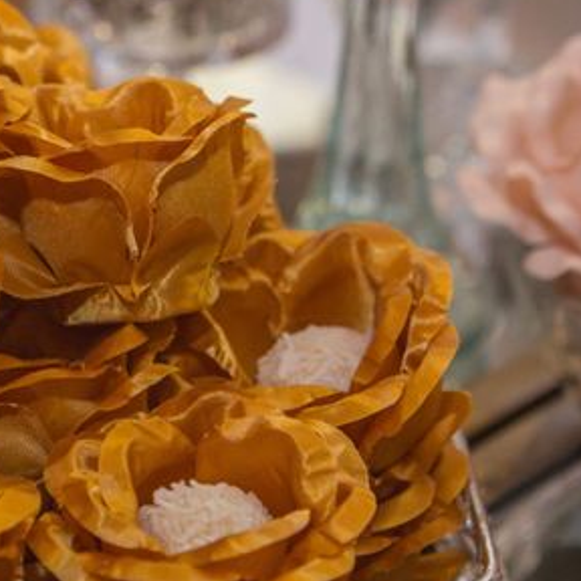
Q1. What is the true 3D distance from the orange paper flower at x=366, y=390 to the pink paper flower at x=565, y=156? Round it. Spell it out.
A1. Sixteen centimetres

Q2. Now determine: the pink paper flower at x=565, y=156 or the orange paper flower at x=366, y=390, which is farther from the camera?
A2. The pink paper flower

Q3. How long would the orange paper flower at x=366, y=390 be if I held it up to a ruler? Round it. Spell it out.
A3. Eight centimetres

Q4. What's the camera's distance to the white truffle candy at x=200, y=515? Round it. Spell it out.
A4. Forty-three centimetres

